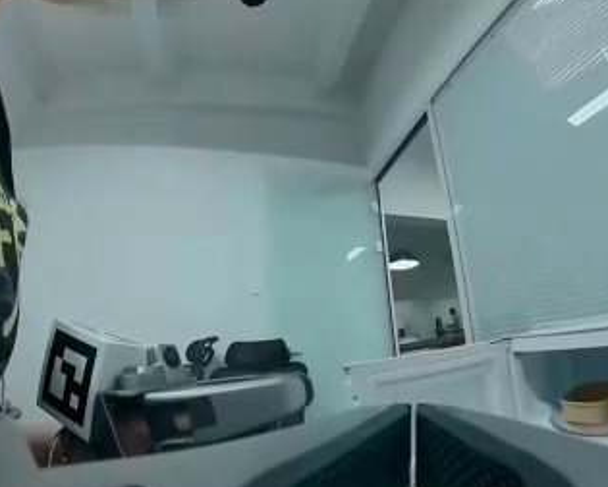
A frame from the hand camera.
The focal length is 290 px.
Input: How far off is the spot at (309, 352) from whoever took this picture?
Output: About 1938 mm
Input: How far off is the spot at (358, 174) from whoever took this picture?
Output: About 2494 mm
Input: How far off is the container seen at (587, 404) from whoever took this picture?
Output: About 331 mm
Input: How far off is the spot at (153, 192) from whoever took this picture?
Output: About 2263 mm
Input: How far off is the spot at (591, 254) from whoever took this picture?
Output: About 569 mm
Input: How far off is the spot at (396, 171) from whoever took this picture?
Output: About 2228 mm
